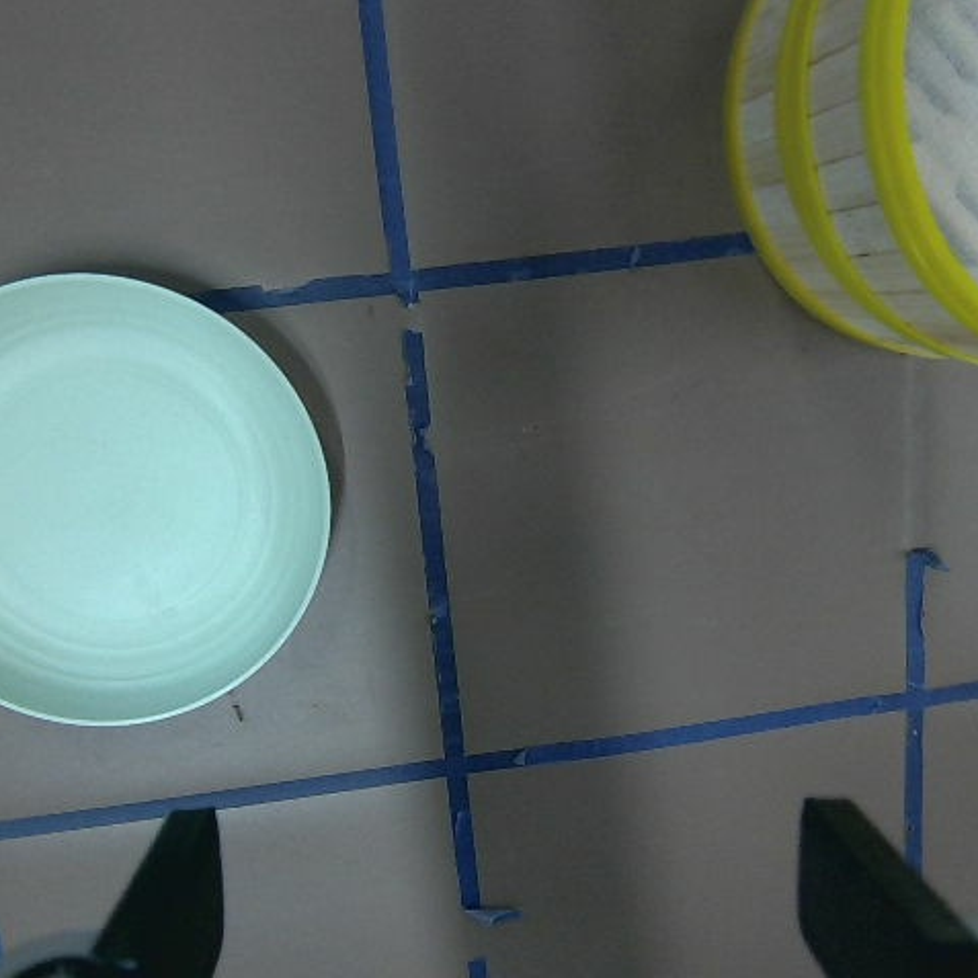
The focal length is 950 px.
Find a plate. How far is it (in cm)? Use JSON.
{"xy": [93, 499], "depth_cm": 43.6}
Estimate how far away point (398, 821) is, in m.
0.487
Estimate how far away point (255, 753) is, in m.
0.473
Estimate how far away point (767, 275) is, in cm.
44.7
